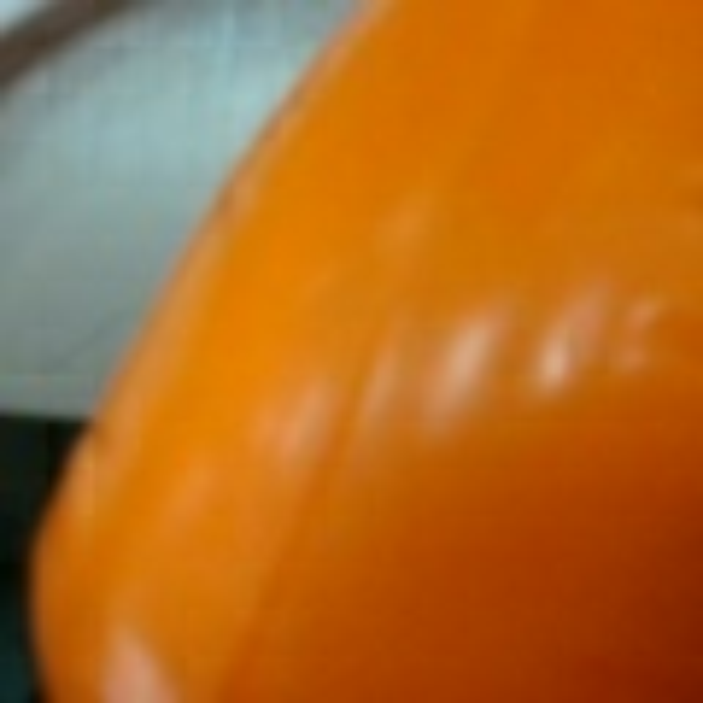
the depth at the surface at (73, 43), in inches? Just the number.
3.1
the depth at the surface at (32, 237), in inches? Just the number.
3.2
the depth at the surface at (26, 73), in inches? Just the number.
3.1
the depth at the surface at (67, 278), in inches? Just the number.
3.2
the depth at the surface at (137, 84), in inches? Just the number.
3.1
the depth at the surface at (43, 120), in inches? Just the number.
3.2
